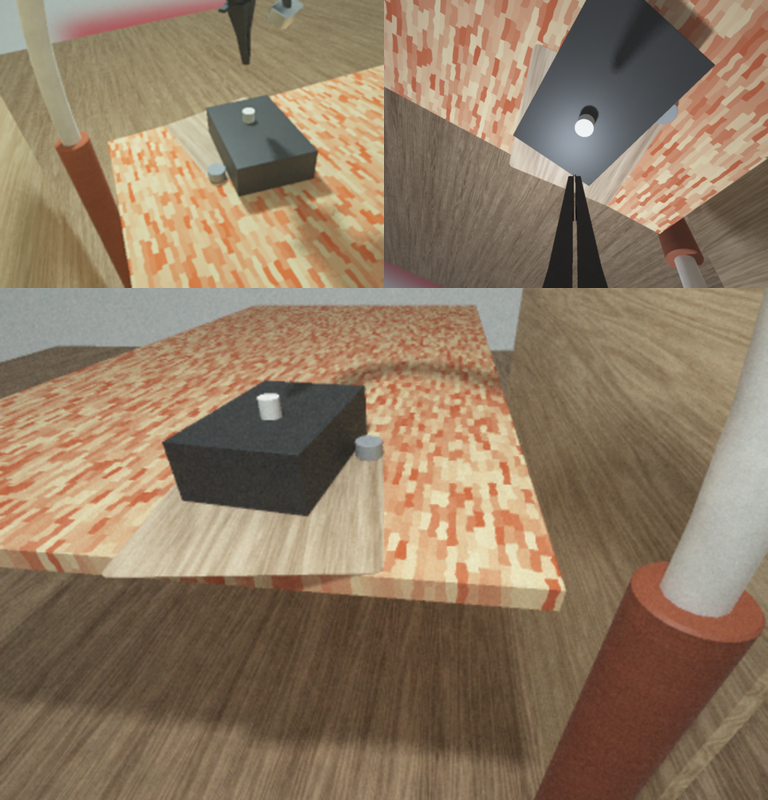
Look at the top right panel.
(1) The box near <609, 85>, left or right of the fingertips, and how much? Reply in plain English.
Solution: 1.8 in to the right to line up with the box near <609, 85>.
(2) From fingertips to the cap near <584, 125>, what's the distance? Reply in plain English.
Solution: Estimated at 4.4 in.
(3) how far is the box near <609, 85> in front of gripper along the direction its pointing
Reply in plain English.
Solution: The box near <609, 85> is 5.0 in ahead.
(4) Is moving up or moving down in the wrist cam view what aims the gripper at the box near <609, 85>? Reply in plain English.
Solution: It's up.
